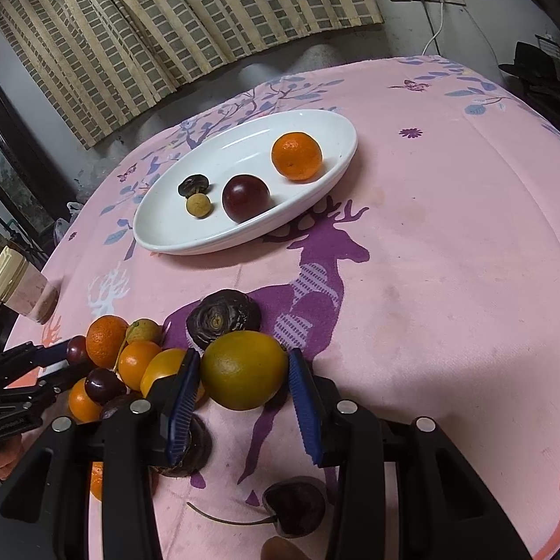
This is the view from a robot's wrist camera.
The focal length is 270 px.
### Grasp planning: width of the yellow-green citrus located at (244, 369)? Reply in plain English.
In reality, the yellow-green citrus located at (244, 369) is 4 centimeters wide.

### What is the depth value of the cherry located at (294, 507)? Reply in plain English.
From where the picture was taken, the cherry located at (294, 507) is about 8 centimeters away.

